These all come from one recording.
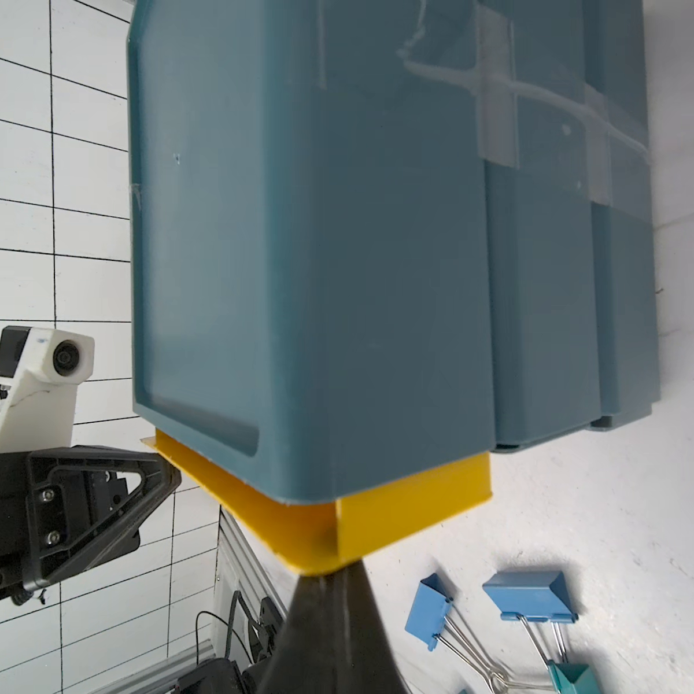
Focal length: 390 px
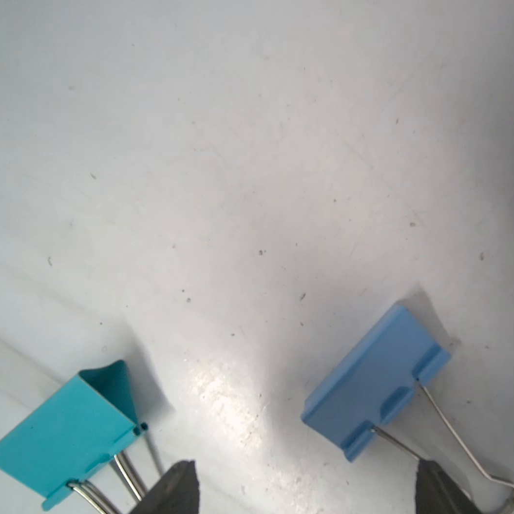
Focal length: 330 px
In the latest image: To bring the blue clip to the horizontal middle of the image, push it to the right.
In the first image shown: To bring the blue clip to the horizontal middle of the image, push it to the left.
